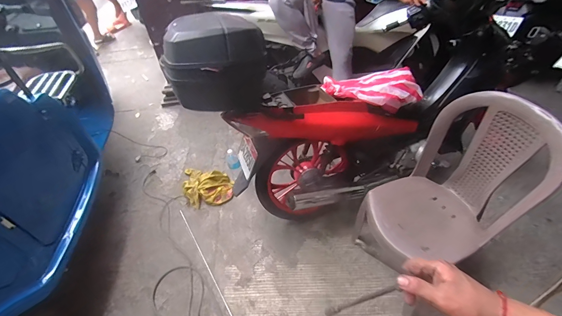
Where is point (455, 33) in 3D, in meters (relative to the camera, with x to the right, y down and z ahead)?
(0.830, -0.592, 1.376)

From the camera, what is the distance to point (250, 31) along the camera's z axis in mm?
890

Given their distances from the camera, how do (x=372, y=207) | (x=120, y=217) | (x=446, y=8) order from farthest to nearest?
(x=120, y=217) → (x=446, y=8) → (x=372, y=207)

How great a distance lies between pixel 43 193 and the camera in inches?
47.58

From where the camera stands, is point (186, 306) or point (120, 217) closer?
point (186, 306)

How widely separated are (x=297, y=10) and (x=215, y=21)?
98.8 centimetres

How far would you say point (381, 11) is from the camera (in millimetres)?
2056

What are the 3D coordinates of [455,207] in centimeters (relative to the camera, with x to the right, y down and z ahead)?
(70.3, 19.9, 116.9)

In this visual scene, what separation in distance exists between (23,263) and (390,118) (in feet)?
5.235

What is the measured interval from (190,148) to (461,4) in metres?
1.858

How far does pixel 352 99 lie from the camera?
1273 millimetres

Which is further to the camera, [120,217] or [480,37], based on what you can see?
[120,217]

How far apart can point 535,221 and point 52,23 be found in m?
2.994

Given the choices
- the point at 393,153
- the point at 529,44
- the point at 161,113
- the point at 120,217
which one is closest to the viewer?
the point at 393,153

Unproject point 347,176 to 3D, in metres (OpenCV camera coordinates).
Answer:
(0.374, 0.105, 1.634)

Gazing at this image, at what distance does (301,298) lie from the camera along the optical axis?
1.392 m

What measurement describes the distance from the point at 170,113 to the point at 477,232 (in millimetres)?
2370

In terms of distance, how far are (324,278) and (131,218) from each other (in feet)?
3.997

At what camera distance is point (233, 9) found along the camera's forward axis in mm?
1808

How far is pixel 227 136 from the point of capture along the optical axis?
7.358 feet

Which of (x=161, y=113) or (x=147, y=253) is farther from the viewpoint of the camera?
(x=161, y=113)

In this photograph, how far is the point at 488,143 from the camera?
1.064m

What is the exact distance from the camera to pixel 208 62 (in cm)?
87.0
